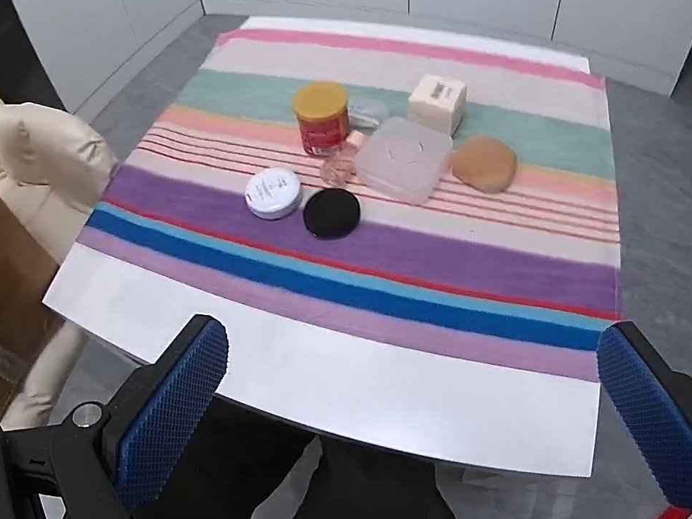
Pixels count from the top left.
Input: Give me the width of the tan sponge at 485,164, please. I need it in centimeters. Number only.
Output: 7.0
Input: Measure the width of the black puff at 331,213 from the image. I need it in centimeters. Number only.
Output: 5.5
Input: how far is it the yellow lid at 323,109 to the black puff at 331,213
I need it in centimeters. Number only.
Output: 10.1
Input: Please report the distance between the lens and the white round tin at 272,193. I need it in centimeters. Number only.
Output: 41.3
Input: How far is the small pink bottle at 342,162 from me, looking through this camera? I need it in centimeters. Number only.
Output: 44.8
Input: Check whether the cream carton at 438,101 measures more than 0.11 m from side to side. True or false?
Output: false
